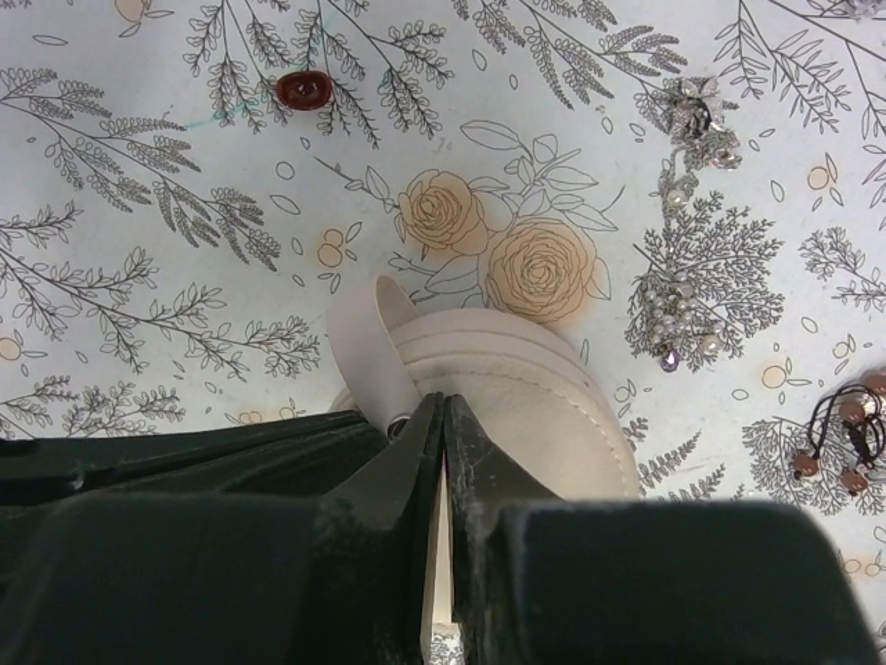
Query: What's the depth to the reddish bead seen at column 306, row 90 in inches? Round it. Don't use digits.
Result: Seven inches
